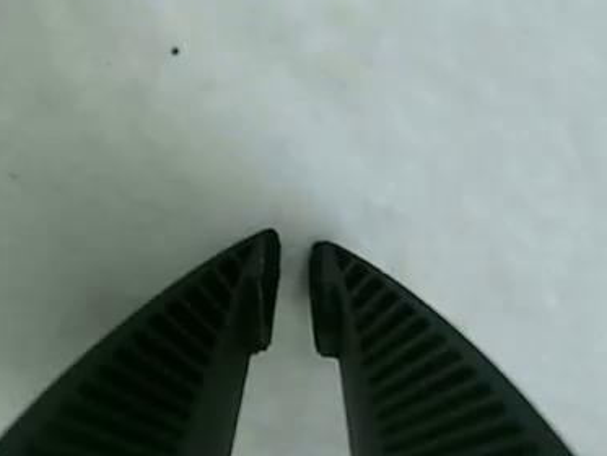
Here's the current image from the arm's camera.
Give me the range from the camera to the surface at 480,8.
around 12.0 cm
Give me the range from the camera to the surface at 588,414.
around 14.8 cm
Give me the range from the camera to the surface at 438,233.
around 13.5 cm
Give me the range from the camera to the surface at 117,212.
around 13.6 cm
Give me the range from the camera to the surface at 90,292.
around 14.2 cm
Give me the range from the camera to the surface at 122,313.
around 14.2 cm
